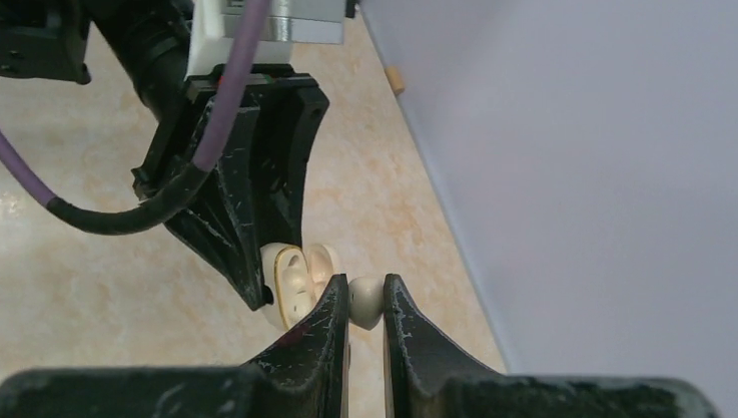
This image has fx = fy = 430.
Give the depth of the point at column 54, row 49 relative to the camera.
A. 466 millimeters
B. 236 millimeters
B.
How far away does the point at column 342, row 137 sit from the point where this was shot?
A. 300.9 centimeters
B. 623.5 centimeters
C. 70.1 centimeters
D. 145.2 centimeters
C.
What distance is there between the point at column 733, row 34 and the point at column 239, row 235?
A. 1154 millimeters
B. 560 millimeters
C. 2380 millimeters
B.
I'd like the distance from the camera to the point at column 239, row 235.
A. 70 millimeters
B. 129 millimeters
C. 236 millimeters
C.
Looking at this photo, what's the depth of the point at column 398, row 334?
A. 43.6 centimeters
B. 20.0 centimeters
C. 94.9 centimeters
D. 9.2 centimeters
D.
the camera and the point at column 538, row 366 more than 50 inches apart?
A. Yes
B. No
B.
